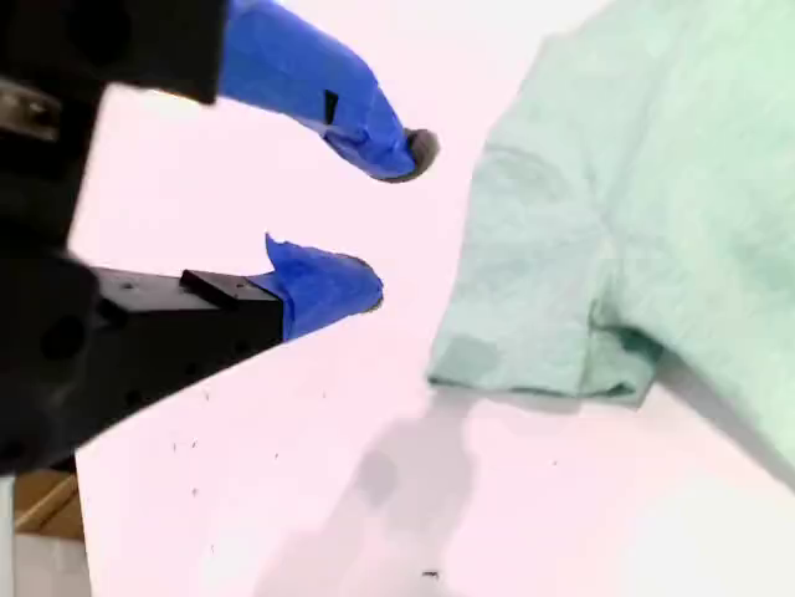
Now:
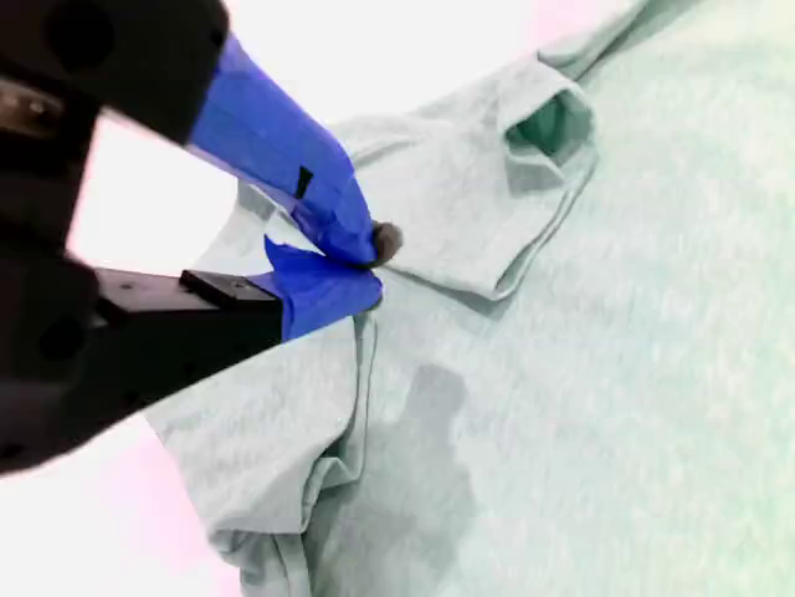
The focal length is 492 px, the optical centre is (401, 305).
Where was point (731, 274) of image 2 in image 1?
out of view
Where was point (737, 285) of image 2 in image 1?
out of view
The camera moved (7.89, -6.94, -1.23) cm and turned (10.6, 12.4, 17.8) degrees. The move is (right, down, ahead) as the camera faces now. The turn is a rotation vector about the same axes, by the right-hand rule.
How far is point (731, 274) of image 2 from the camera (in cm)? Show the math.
Same point in image 1: out of view, so can't triangulate
Estimated depth: about 6.1 cm
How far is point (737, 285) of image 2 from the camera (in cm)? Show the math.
Same point in image 1: out of view, so can't triangulate
Estimated depth: about 6.0 cm
